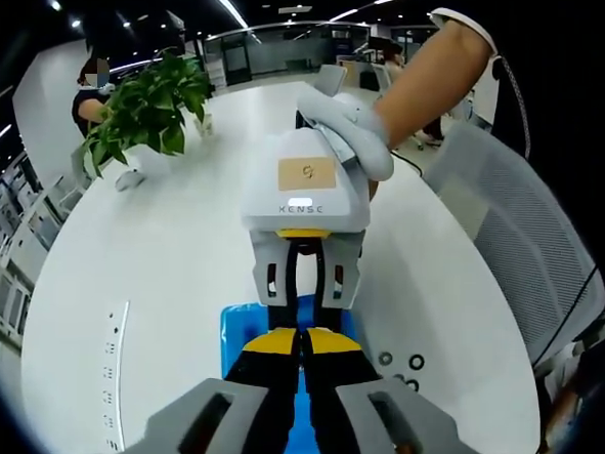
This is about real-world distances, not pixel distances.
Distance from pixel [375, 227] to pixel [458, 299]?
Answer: 16.8 centimeters
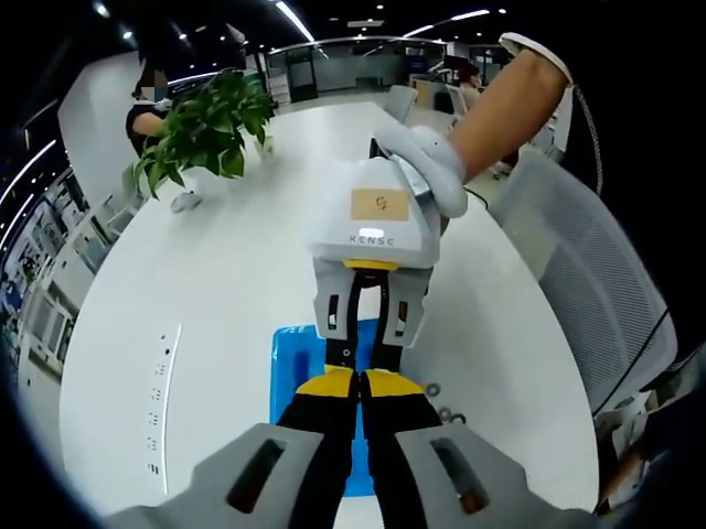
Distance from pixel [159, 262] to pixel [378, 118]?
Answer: 107.7 centimeters
